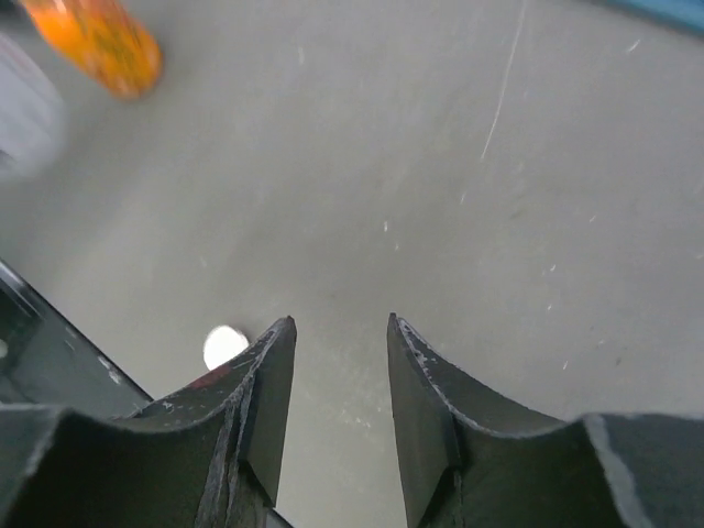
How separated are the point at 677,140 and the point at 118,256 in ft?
1.338

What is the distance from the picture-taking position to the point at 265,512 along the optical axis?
96 millimetres

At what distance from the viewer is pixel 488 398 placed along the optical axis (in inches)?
3.25

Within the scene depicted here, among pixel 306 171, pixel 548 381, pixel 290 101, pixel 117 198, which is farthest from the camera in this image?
pixel 117 198

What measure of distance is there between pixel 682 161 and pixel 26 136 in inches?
21.94

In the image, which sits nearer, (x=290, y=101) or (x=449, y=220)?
(x=449, y=220)

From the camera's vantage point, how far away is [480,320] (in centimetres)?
26.2

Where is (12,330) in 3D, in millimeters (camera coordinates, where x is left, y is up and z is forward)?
(282, -52, 354)

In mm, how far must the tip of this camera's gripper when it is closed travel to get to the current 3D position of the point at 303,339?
148

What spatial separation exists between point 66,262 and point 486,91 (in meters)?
0.368

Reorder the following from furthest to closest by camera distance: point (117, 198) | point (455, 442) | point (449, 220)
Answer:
point (117, 198) → point (449, 220) → point (455, 442)

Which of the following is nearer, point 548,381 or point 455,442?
point 455,442

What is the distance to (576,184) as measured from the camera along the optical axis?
26.6 centimetres

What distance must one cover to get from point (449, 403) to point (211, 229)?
29.1 centimetres

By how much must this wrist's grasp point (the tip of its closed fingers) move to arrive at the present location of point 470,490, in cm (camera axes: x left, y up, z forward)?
(-1.9, -0.9, -9.2)

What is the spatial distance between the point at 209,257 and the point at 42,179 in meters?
0.215

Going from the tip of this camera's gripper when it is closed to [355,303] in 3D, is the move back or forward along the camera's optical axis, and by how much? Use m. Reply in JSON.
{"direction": "forward", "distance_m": 0.138}

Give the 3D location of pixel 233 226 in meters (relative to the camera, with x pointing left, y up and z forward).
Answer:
(0.091, 0.032, 0.331)

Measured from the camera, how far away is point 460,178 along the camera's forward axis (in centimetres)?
28.9

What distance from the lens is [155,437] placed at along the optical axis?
0.041m

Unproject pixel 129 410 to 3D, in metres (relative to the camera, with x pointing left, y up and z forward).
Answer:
(0.163, -0.105, 0.312)

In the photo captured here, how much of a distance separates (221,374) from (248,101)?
1.037 feet

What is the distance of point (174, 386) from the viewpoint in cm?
30.9

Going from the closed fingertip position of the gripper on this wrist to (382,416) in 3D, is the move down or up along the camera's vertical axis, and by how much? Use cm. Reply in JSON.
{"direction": "down", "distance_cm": 7.1}

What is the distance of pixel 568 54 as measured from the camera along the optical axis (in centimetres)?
29.0

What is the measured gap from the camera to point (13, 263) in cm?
38.8

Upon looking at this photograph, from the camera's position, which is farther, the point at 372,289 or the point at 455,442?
the point at 372,289
